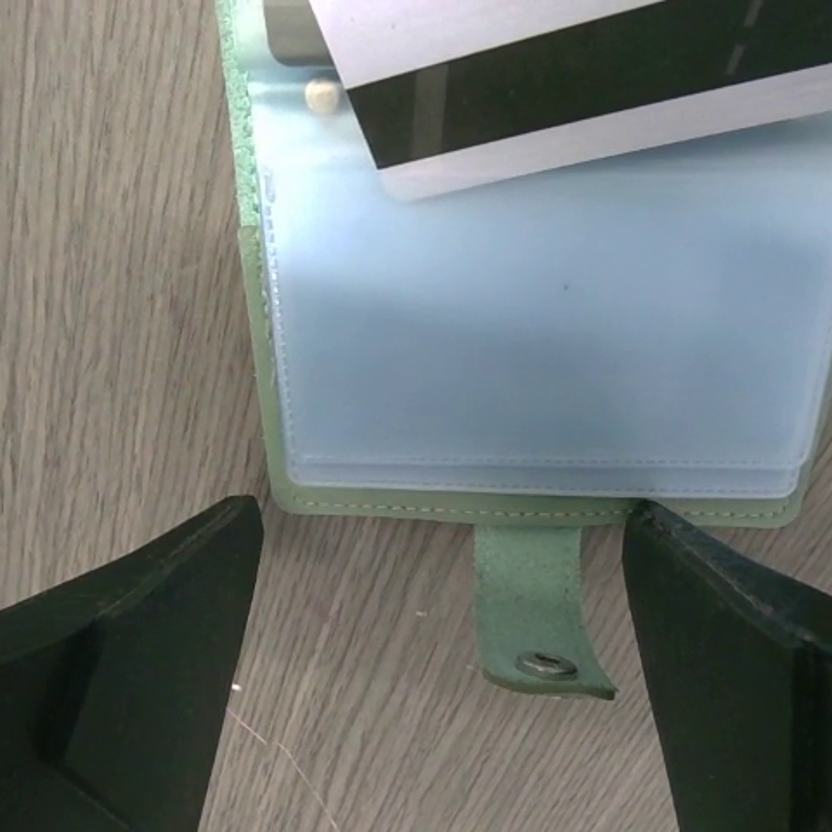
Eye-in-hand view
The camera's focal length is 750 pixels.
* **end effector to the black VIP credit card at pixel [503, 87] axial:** 2.2 cm
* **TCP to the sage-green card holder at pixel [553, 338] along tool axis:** 1.3 cm
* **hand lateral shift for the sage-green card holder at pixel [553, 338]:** 2.1 cm right
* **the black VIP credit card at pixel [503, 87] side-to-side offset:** 1.1 cm right
